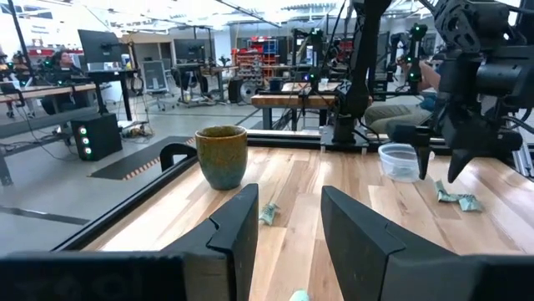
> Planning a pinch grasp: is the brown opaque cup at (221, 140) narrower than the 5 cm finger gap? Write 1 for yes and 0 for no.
0
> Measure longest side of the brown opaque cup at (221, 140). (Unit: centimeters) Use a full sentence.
At full length, the brown opaque cup at (221, 140) measures close to 13.2 cm.
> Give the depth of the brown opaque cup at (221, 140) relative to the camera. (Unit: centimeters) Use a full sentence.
The depth of the brown opaque cup at (221, 140) is 49.7 cm.
